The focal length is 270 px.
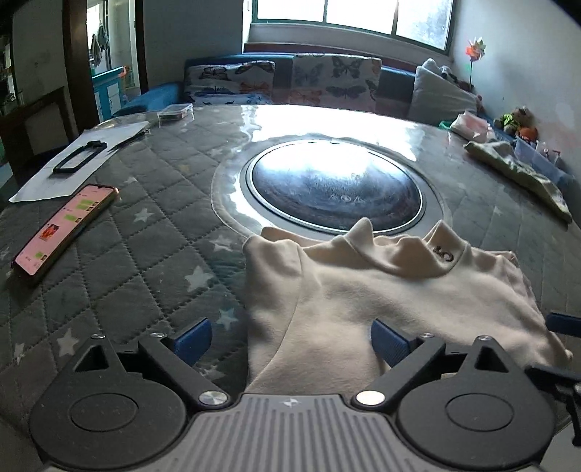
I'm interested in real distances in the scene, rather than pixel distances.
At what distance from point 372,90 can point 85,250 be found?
188.2 cm

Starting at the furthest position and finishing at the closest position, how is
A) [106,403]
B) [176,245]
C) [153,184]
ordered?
1. [153,184]
2. [176,245]
3. [106,403]

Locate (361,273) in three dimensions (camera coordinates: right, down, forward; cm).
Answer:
(5.1, 1.3, 19.3)

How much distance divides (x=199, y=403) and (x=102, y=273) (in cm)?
20.7

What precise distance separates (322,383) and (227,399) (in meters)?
0.064

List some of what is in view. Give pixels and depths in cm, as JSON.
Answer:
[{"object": "quilted desk", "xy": [145, 233], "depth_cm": 24.0}, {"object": "phone", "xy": [65, 233], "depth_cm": 22.0}]

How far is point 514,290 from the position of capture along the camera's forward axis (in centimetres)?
18.9

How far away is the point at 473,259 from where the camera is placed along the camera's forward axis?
8.40 inches

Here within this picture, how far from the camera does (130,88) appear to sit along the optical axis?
265.6 centimetres

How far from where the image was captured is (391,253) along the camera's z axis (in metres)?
0.208

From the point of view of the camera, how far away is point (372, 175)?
350mm

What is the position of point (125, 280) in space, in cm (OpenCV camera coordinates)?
(-14.3, 2.2, 19.9)

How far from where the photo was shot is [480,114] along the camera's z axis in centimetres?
161.6

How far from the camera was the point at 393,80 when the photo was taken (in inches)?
61.87

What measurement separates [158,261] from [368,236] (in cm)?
18.2

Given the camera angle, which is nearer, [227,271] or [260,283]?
[260,283]

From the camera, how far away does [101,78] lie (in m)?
2.004

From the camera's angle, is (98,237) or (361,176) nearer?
(98,237)
